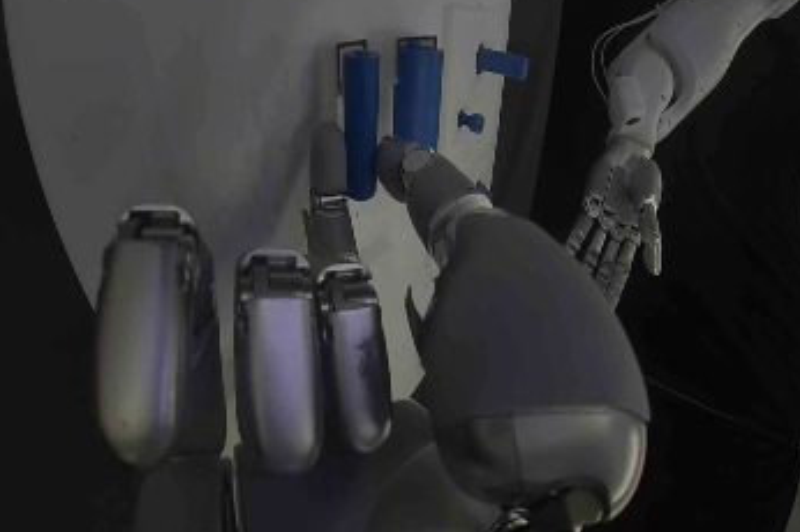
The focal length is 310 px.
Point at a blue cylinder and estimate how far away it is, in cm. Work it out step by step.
Location: (417, 98)
Edges: (393, 93), (440, 97)
Span in pixels = √((440 − 393)² + (97 − 93)²) = 47 px
Real span ≈ 2.6 cm
Distance = focal length × real span ÷ span in pixels = 310 × 2.6 ÷ 47 = 17.1 cm
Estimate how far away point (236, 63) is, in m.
0.108
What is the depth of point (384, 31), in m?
0.168
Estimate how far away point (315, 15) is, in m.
0.130
